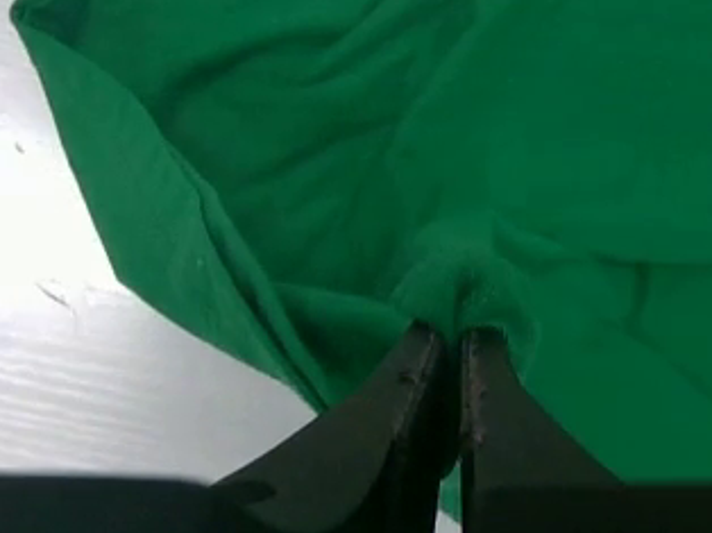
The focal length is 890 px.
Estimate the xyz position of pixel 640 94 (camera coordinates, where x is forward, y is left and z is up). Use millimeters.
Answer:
(399, -133, 80)

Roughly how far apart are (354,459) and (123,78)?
300 mm

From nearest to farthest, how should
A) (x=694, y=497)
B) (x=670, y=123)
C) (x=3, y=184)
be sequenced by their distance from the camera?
(x=694, y=497) < (x=3, y=184) < (x=670, y=123)

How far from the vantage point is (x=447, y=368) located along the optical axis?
123mm

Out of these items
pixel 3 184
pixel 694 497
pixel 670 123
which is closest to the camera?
pixel 694 497

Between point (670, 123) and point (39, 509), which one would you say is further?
point (670, 123)

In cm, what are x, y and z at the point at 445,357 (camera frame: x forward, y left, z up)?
(12.5, -1.3, -1.3)

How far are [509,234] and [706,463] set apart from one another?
0.476 ft

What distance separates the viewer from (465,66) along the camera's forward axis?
380 mm

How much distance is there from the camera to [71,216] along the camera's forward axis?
365 mm

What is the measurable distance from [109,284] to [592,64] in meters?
0.228

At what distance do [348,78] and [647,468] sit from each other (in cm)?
21.7

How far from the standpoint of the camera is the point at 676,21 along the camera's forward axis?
1.331 ft

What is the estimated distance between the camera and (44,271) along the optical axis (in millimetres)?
363

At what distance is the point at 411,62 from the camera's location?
377 mm

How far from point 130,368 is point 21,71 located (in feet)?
0.403

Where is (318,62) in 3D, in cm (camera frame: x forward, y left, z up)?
(37.0, 1.5, 8.4)

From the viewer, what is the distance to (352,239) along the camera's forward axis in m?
0.372

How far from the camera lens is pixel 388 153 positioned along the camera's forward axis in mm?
374

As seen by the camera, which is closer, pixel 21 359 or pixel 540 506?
pixel 540 506

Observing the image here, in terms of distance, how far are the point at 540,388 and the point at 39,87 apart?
238 millimetres

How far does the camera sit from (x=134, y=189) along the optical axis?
338 mm

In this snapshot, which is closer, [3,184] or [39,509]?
[39,509]
